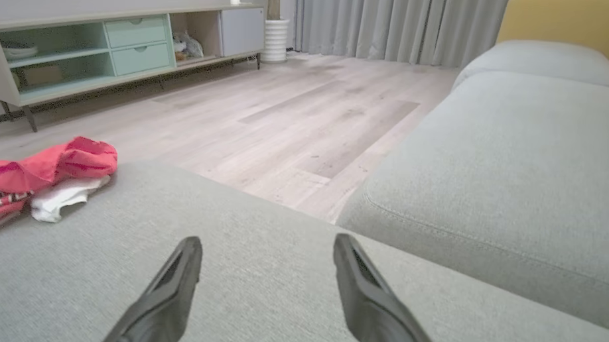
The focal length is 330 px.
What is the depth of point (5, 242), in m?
0.337
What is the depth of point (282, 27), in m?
3.027
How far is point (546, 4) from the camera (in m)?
1.927
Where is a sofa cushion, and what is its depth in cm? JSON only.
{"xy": [550, 59], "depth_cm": 141.0}
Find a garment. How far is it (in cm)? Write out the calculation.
Position in the image: (69, 193)
Edges: (32, 215), (109, 177)
Size in the image = √((109 − 32)² + (215 − 177)²) = 86 px
Actual size ≈ 10.1 cm
Distance from the camera = focal length × actual size ÷ size in the image = 330 × 10.1 ÷ 86 = 38.8 cm
